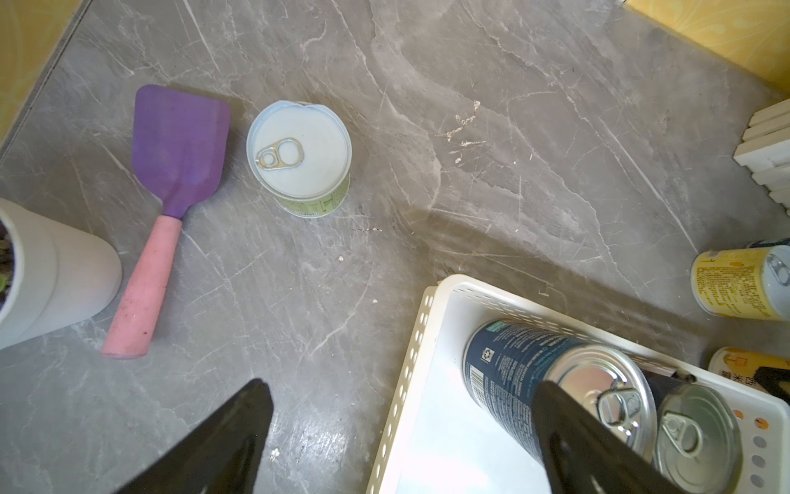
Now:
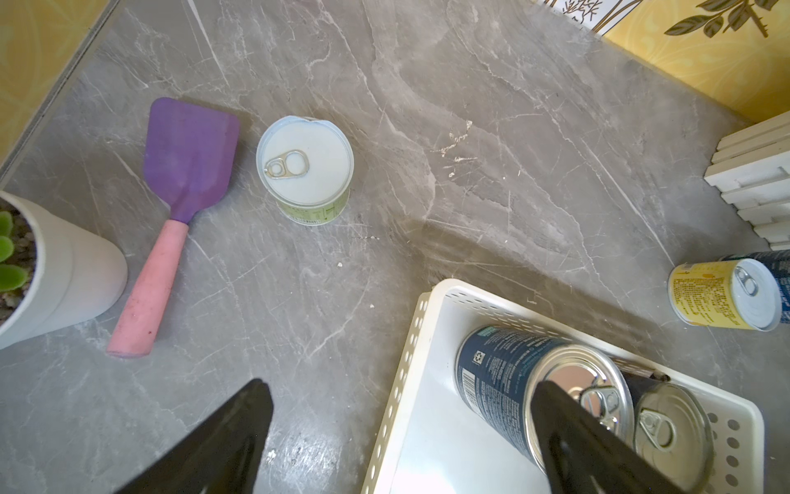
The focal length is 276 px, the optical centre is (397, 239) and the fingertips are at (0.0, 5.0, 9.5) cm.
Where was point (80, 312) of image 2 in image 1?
[72, 313]
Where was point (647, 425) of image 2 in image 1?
[670, 429]
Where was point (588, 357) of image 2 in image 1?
[607, 357]
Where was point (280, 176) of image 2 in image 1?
[273, 167]
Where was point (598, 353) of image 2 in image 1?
[617, 353]
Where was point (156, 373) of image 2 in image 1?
[155, 373]
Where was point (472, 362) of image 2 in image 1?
[480, 359]
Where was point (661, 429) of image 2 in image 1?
[685, 433]
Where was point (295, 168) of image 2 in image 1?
[289, 157]
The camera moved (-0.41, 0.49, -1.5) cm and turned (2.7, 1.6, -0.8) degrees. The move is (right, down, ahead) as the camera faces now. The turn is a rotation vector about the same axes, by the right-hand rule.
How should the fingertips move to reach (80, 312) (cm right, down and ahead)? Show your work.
Match in image 1: (72, 313)
Lens distortion: small
Without the rotation = (72, 313) rotated by (-2.7, -1.6, 0.8) degrees = (47, 325)
Disparity in x = 47 - 80 = -33 px
Pixels from centre = 47 - 397 = -350 px
Depth = (focal length * move right - pixels from centre * move ahead) / disparity = (276 * (-0.41) - (-350) * (-1.5)) / (-33) = (-113.16 - 525) / (-33) = -638.16 / (-33) = 19.3 cm
Right of the camera ≈ -22.2 cm
Down from the camera ≈ 4.8 cm
Offset = (right, down, depth) - fingertips = (-22.2, 4.8, 19.3) - (0.0, 5.0, 9.5) = (-22.2, -0.2, 9.8) cm
Between the fingers? no
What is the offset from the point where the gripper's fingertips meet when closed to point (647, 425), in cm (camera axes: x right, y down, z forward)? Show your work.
Match in image 1: (670, 429)
Lens distortion: small
Without the rotation = (670, 429) rotated by (-2.7, -1.6, 0.8) degrees = (661, 447)
Disparity in y = 447 - 425 = 22 px
Pixels from centre = 447 - 239 = 208 px
Depth = (focal length * move down - pixels from centre * move ahead) / disparity = (276 * 0.49 - 208 * (-1.5)) / 22 = (135.24 - (-312)) / 22 = 447.24 / 22 = 20.3 cm
Right of the camera ≈ 18.5 cm
Down from the camera ≈ 12.8 cm
Offset = (right, down, depth) - fingertips = (18.5, 12.8, 20.3) - (0.0, 5.0, 9.5) = (18.5, 7.8, 10.8) cm
Between the fingers? no
